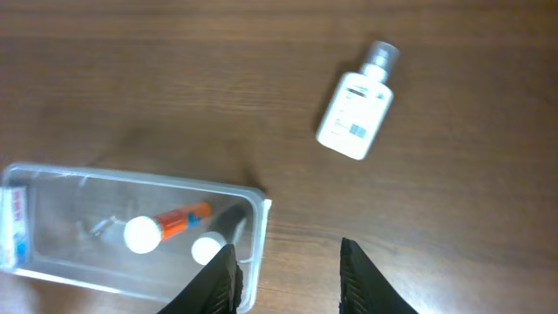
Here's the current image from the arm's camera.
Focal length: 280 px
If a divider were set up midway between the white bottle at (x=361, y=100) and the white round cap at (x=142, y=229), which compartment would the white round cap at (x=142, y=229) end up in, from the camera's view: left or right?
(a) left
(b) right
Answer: a
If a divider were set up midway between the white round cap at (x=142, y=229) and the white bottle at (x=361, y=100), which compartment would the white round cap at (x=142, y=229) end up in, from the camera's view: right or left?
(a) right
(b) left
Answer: b
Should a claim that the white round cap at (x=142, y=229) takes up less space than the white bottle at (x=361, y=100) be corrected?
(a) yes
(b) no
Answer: b
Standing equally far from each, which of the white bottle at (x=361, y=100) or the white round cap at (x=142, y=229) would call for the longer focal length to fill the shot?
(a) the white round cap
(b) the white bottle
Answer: a
